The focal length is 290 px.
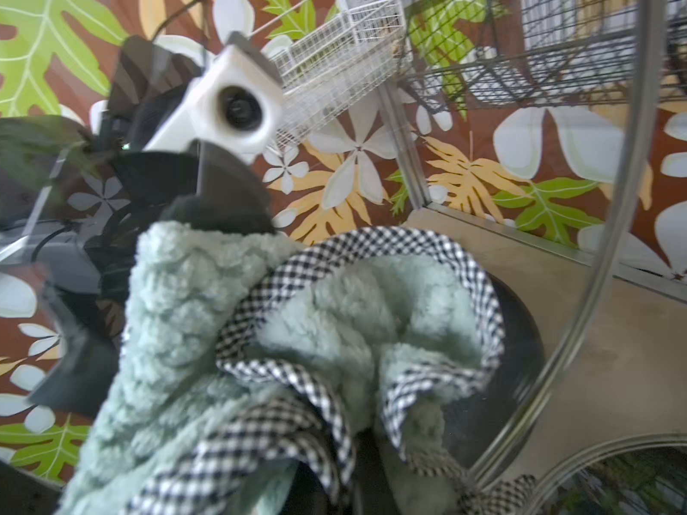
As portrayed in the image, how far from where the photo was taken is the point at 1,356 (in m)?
0.472

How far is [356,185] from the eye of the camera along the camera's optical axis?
688mm

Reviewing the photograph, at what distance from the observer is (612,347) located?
34.6 cm

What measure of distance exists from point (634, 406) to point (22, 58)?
2.743 feet

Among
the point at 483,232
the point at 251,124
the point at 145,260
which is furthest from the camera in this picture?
the point at 483,232

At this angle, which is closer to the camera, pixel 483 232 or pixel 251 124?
pixel 251 124

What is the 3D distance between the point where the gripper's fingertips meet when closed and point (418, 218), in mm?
644

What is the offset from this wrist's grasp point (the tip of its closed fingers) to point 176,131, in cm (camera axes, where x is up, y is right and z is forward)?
(10.7, -7.9, 4.2)

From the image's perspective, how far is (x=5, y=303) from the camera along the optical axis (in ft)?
1.480

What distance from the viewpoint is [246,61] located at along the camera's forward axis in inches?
4.96

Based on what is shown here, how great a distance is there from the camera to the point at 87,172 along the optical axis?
0.386 feet

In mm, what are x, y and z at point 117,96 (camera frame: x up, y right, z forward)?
(99, -150, 186)

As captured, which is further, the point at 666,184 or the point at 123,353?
the point at 666,184

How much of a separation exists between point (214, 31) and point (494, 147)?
1.639 feet

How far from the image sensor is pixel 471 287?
8.3 cm

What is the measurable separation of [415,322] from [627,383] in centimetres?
38.2

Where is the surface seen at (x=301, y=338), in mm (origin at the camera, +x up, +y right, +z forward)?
(-20, -11, 75)

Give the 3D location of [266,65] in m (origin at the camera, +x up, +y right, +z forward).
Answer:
(0.085, -0.037, 0.137)

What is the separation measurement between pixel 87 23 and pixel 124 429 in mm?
573

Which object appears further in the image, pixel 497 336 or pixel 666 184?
pixel 666 184

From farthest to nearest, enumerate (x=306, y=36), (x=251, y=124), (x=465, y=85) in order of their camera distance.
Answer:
(x=306, y=36), (x=465, y=85), (x=251, y=124)

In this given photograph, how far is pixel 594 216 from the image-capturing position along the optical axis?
0.427 m

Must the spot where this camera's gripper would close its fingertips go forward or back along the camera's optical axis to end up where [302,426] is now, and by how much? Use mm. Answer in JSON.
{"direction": "back", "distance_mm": 31}

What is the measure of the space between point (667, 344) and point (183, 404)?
0.474 metres

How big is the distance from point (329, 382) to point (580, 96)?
0.448m

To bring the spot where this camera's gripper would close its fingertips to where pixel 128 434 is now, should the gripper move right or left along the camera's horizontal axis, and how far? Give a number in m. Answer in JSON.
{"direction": "left", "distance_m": 0.047}

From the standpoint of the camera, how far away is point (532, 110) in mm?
409
